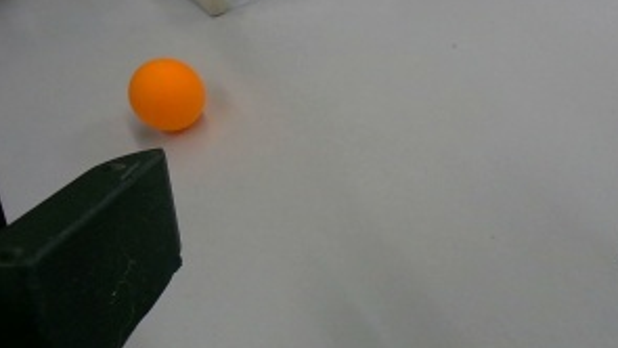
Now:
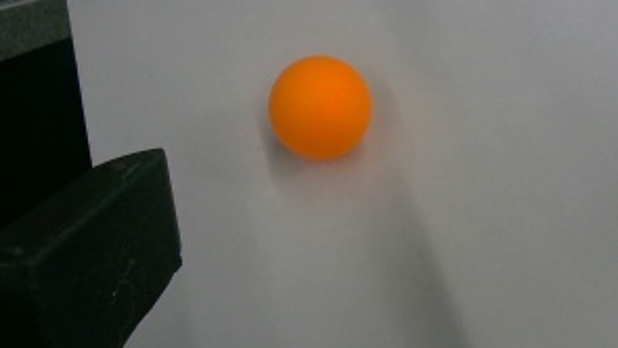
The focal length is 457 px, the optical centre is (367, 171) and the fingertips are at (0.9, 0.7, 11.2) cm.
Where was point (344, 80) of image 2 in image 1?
[182, 72]
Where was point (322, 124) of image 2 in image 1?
[169, 97]
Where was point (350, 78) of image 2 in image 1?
[186, 70]
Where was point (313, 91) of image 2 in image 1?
[158, 77]
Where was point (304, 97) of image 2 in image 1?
[153, 82]
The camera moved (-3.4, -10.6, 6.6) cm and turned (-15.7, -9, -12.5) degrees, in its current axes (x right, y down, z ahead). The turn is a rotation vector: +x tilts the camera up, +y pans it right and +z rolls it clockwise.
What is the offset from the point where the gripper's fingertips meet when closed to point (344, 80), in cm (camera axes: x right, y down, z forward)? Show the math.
In image 1: (182, 72)
Lens distortion: small
Corrected for the turn = (182, 72) rotated by (15.7, 9, 12.5) degrees = (286, -96)
Disparity in y = -96 - 80 = -176 px
Pixels from centre = -96 - 171 = -267 px
Depth = (focal length * move down - pixels from centre * move ahead) / disparity = (457 * (-10.6) - (-267) * 6.6) / (-176) = (-4844.2 - (-1762.2)) / (-176) = -3082 / (-176) = 17.5 cm
Right of the camera = (x - centre x) * depth / focal length = (344 - 367) * 17.5 / 457 = -0.9 cm
Down from the camera = (y - centre y) * depth / focal length = (80 - 171) * 17.5 / 457 = -3.5 cm
From the fingertips = (right, down, depth) - fingertips = (-0.9, -3.5, 17.5) - (0.9, 0.7, 11.2) = (-1.8, -4.2, 6.3) cm
Between the fingers? no
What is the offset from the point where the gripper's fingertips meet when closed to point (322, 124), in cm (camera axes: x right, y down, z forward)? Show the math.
In image 1: (169, 97)
Lens distortion: small
Corrected for the turn = (169, 97) rotated by (15.7, 9, 12.5) degrees = (270, -69)
Disparity in y = -69 - 124 = -193 px
Pixels from centre = -69 - 171 = -240 px
Depth = (focal length * move down - pixels from centre * move ahead) / disparity = (457 * (-10.6) - (-240) * 6.6) / (-193) = (-4844.2 - (-1584)) / (-193) = -3260.2 / (-193) = 16.9 cm
Right of the camera = (x - centre x) * depth / focal length = (322 - 367) * 16.9 / 457 = -1.7 cm
Down from the camera = (y - centre y) * depth / focal length = (124 - 171) * 16.9 / 457 = -1.7 cm
From the fingertips = (right, down, depth) - fingertips = (-1.7, -1.7, 16.9) - (0.9, 0.7, 11.2) = (-2.6, -2.4, 5.7) cm
Between the fingers? no
